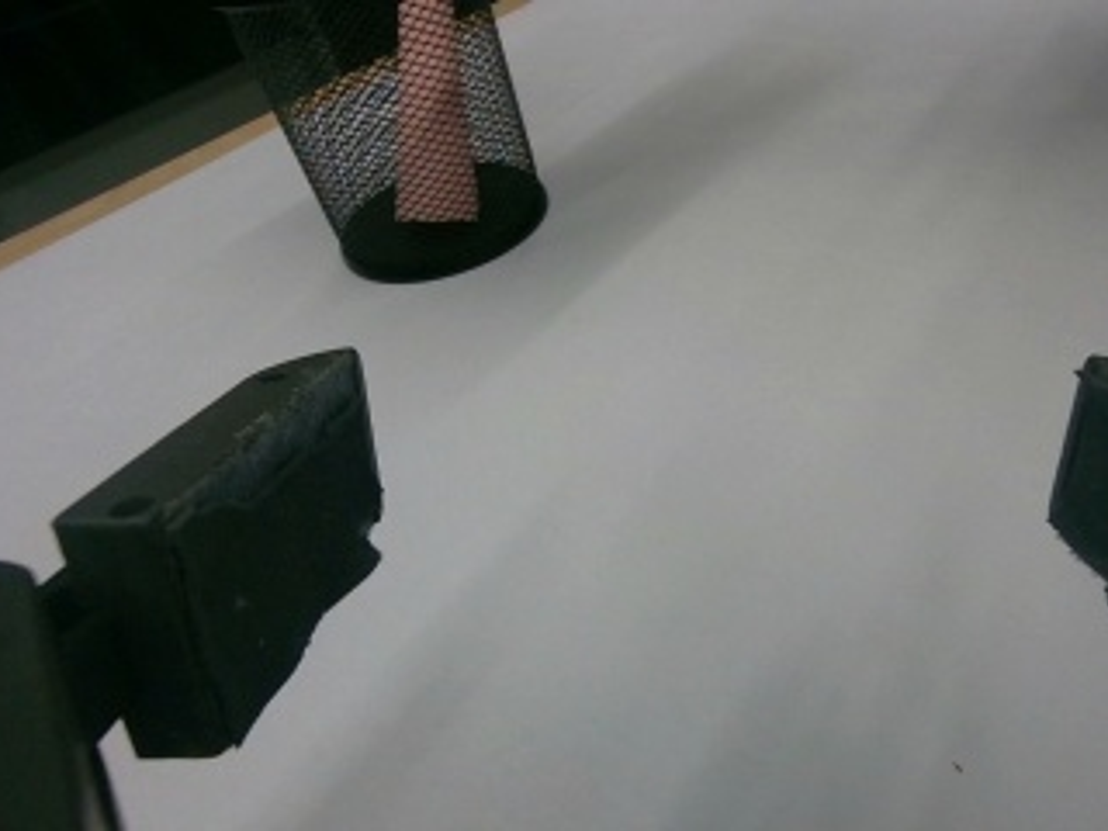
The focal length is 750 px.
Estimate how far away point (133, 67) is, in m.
1.464
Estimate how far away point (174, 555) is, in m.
0.062
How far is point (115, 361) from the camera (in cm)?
26.6
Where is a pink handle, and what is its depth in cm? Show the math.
Pixel: (427, 112)
Endpoints: (399, 110), (465, 110)
Apparent size = 465 - 399 = 66 px
Physical size ≈ 2.1 cm
Depth = focal length · physical size / apparent size = 750 · 2.1 / 66 = 23.9 cm
